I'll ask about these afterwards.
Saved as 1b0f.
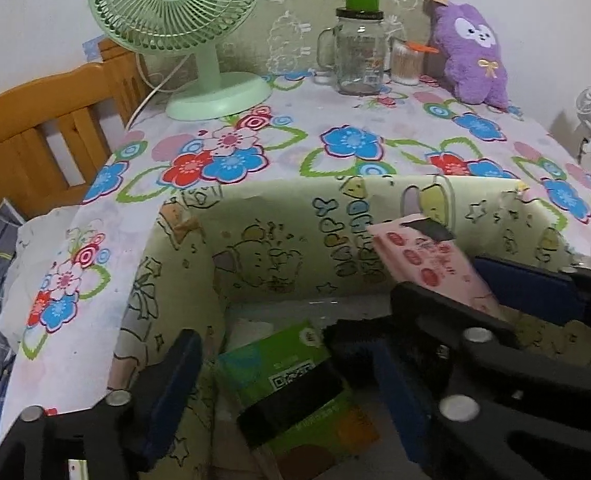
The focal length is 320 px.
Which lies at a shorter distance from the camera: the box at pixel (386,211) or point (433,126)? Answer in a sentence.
The box at pixel (386,211) sits closer.
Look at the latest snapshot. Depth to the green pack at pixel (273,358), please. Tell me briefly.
Around 14.2 cm.
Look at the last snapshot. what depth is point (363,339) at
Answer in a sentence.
That's 15.8 cm.
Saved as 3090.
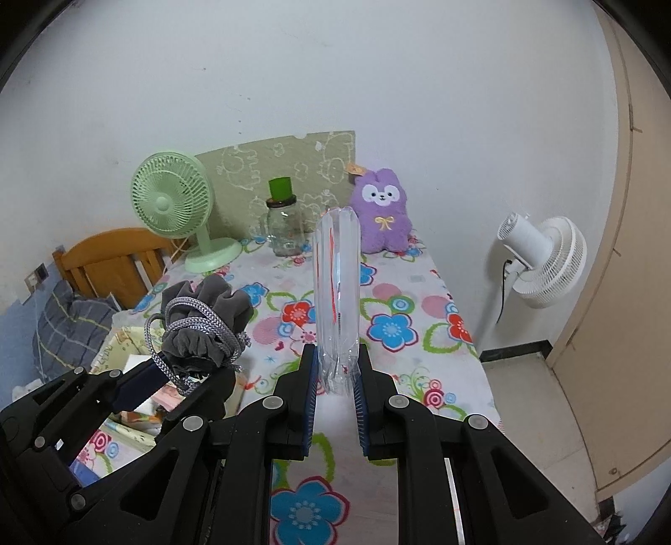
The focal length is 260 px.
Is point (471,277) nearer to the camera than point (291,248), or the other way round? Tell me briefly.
Going with point (291,248).
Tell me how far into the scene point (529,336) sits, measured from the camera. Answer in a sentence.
It's 100.7 cm away.
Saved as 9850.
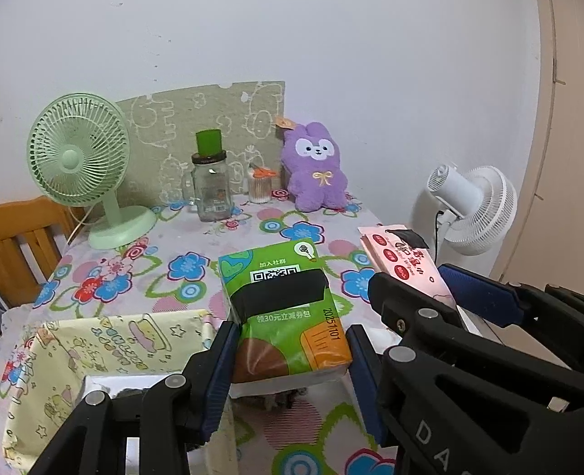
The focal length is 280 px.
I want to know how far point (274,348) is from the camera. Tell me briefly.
Maybe 10.6 cm.
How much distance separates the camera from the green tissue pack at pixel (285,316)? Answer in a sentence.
I'd say 11.6 cm.
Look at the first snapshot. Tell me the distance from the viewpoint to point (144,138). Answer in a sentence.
It's 41.0 cm away.
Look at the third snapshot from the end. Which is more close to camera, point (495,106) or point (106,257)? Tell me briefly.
Should be point (106,257).
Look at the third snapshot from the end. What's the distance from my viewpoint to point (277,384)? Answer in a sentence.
I'd say 13.5 cm.
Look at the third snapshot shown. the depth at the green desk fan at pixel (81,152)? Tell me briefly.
35.3 cm.
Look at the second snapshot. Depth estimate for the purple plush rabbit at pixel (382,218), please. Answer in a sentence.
The camera is 57.6 cm from the purple plush rabbit at pixel (382,218).
